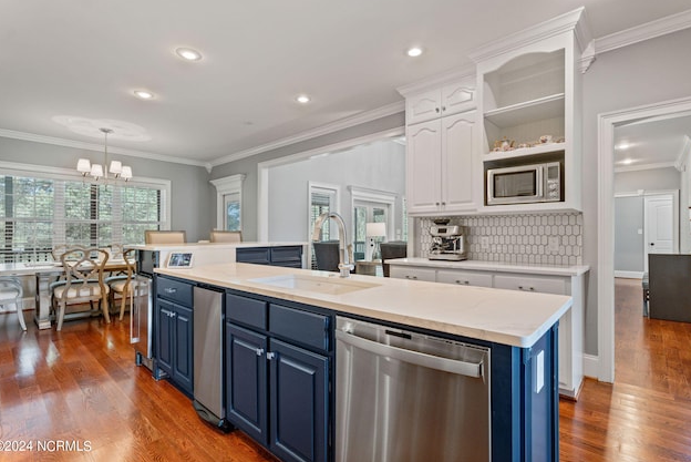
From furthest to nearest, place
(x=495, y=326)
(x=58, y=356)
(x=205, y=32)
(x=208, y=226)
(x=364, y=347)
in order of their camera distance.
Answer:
1. (x=208, y=226)
2. (x=58, y=356)
3. (x=205, y=32)
4. (x=364, y=347)
5. (x=495, y=326)

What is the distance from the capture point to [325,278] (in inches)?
85.6

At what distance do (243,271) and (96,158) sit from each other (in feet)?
16.6

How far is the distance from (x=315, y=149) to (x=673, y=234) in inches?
332

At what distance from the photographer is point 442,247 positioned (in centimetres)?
344

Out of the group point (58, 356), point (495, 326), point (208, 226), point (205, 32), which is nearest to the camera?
point (495, 326)

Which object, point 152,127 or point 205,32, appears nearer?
point 205,32

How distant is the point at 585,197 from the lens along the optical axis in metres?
2.84

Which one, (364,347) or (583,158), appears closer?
(364,347)

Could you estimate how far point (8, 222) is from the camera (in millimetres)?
5257

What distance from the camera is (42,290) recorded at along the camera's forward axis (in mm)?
4347

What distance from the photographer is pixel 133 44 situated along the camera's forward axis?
2.82 m

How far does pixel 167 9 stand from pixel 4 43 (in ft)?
4.90

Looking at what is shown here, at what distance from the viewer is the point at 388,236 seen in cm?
875

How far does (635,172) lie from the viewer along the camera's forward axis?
8.57 m

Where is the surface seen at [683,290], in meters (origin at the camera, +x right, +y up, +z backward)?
(4.28, -0.76, -4.56)

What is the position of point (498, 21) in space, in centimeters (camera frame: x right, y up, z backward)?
(108, 148, -255)

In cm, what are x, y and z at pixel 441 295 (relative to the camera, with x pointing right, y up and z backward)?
(43, -29, -161)

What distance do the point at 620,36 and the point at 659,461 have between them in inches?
110

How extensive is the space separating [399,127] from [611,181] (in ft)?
7.03

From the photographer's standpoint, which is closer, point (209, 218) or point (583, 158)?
point (583, 158)

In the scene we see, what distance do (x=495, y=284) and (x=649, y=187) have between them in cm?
829

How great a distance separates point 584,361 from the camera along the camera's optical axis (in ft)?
9.37
